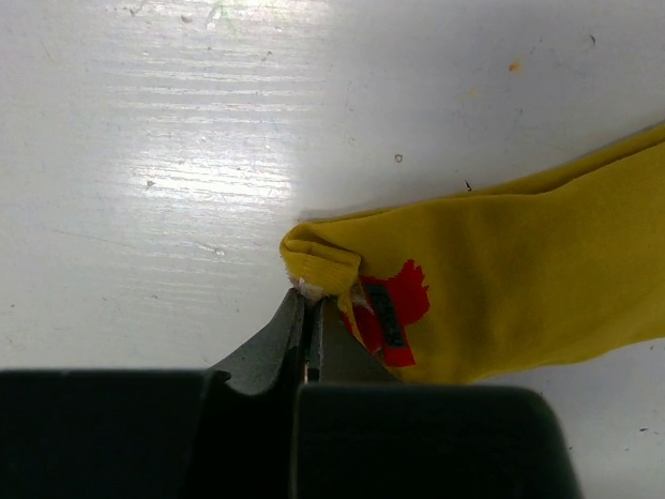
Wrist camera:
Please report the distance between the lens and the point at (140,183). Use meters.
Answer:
About 0.151 meters from the camera.
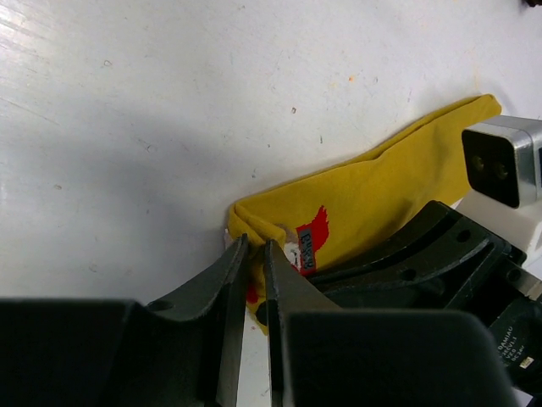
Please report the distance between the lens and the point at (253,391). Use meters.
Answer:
About 0.211 meters from the camera.
